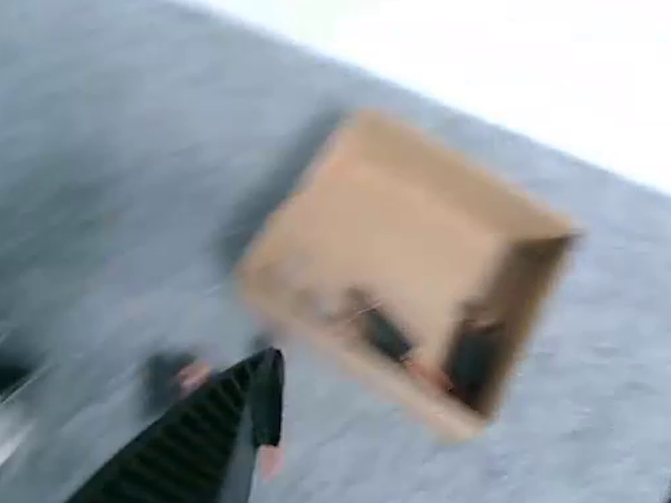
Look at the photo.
The estimated depth of the spot at pixel (496, 159) from the camera is 44.8 cm.
The estimated depth of the spot at pixel (382, 48) from the camera is 43.5 cm.
The estimated depth of the spot at pixel (443, 17) from the camera is 39.7 cm.
The estimated depth of the spot at pixel (396, 477) from the camera is 34.2 cm.
The estimated depth of the spot at pixel (274, 393) from the camera is 11.7 cm.
The estimated depth of the spot at pixel (432, 349) from the camera is 37.6 cm.
From the viewpoint of this photo, the spot at pixel (25, 382) is 33.8 cm away.
